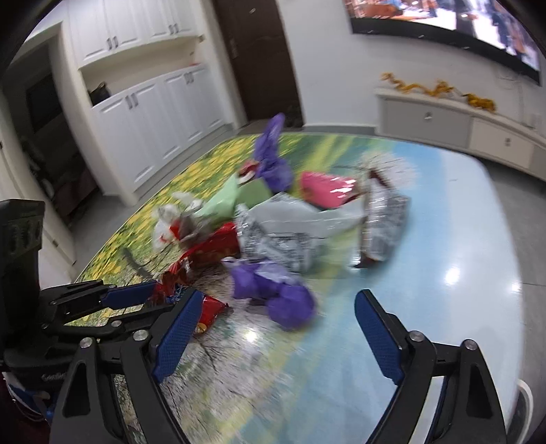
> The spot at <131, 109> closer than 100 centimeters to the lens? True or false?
False.
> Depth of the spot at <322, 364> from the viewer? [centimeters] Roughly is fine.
12
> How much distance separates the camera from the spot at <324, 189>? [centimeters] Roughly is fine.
21
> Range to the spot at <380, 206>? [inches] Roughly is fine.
7
